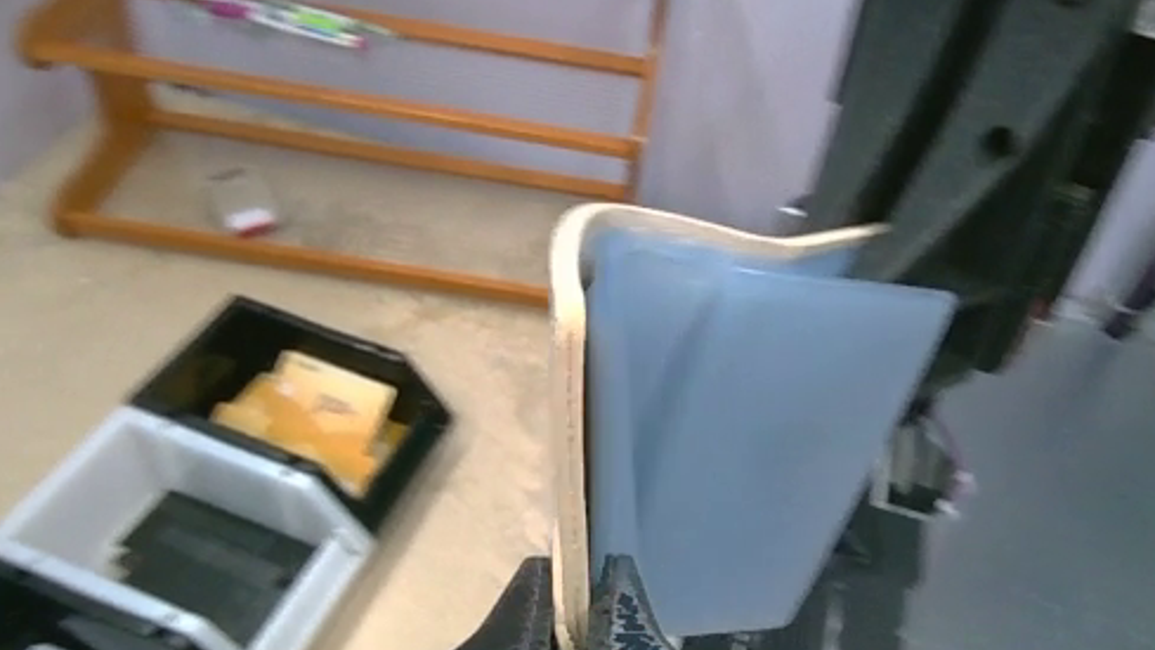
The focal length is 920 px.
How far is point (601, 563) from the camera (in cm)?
12.8
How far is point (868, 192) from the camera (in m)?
0.200
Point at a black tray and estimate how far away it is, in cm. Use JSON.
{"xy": [237, 346], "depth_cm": 67.9}
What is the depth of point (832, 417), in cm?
18.7
